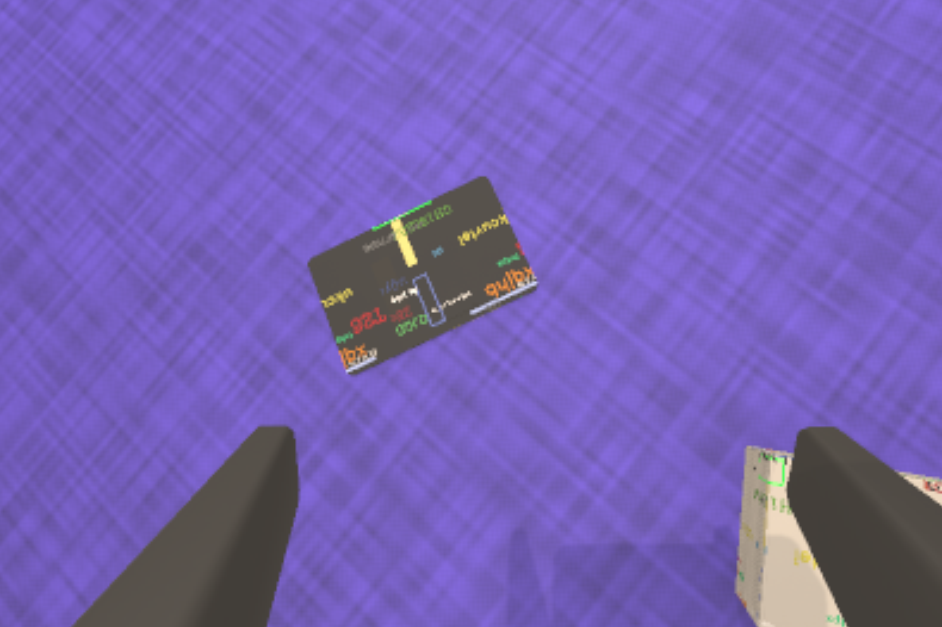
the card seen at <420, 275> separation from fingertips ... 20.9 cm
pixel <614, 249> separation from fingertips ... 20.1 cm
